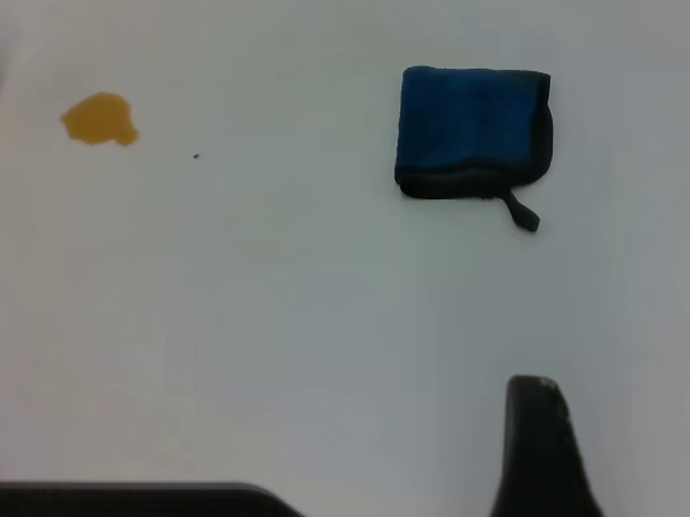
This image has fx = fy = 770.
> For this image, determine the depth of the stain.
Somewhere near 616 mm.
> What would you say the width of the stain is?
Somewhere near 51 mm.
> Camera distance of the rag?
I'd say 565 mm.
